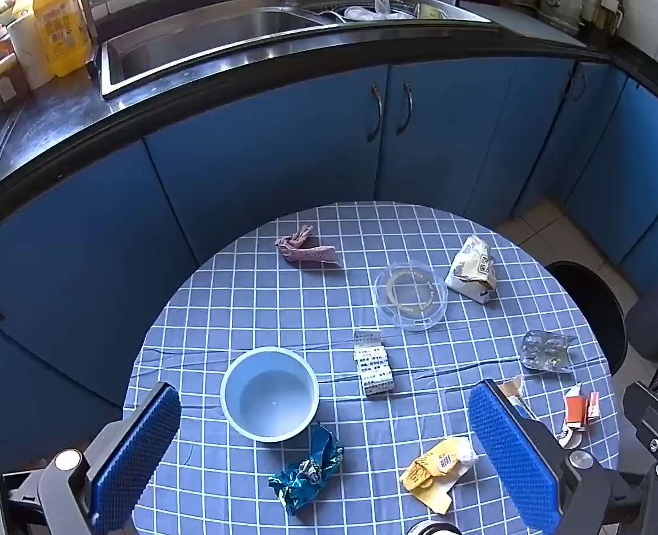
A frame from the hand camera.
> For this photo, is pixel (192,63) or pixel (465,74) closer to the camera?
Pixel (192,63)
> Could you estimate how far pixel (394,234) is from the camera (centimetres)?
45 cm
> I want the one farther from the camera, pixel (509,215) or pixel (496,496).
Pixel (509,215)
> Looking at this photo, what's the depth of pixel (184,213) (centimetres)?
48 cm
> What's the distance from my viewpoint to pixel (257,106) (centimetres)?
42 cm
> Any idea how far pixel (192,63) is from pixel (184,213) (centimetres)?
22 cm
